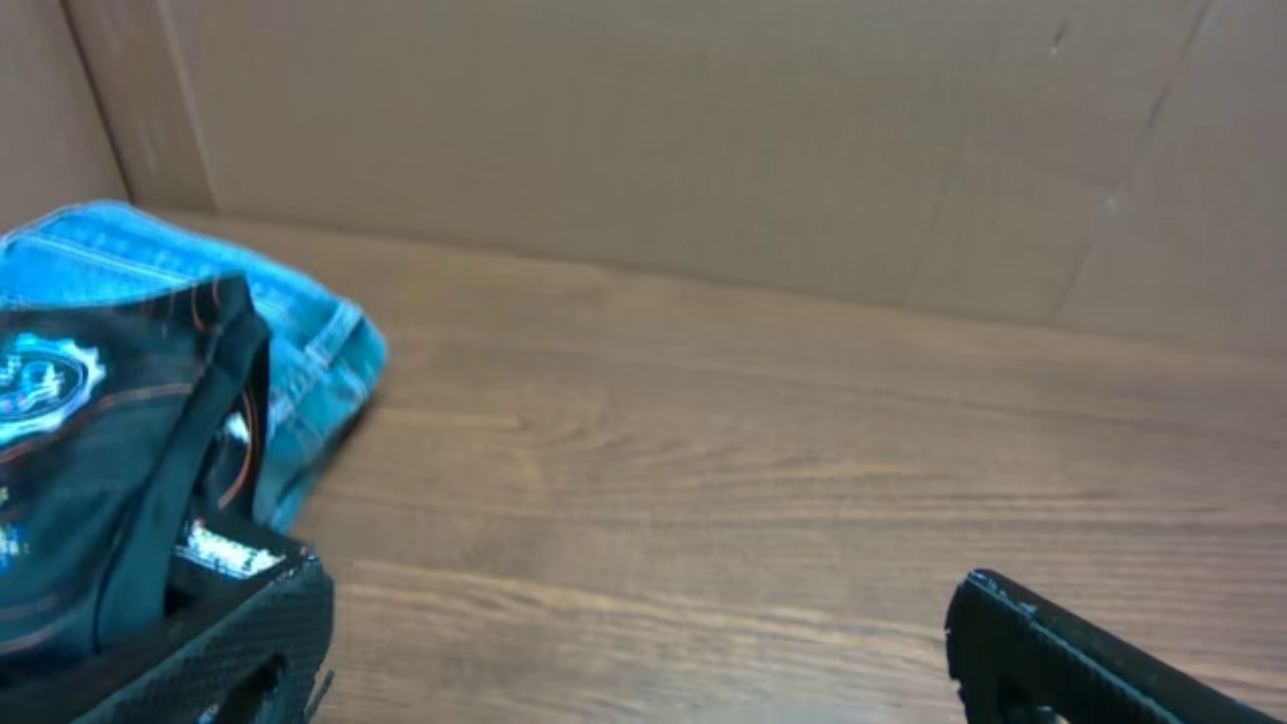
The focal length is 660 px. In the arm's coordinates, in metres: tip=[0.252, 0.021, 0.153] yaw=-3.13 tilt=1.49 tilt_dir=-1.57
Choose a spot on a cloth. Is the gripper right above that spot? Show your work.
Cloth: pixel (95, 254)
Where the gripper would land: below the image
Error right in the image ≈ -0.261 m
Error up in the image ≈ 0.234 m
Image right, in the arm's axes = (cos(yaw), sin(yaw)) = (cos(-3.13), sin(-3.13)) = (-1.000, -0.012)
Image up, in the arm's axes = (-sin(yaw), cos(yaw)) = (0.012, -1.000)
Move = error right × image right + error up × image up = -0.261 × (-1.000, -0.012) + 0.234 × (0.012, -1.000) = (0.264, -0.231) m
Goal = tip + move = (0.252, 0.021) + (0.264, -0.231) = (0.516, -0.210) m
Distance to move = √(0.264² + (-0.231)²) = 0.351 m
Lined up (within 0.02 m)? 0.351 ≥ 0.02, so no
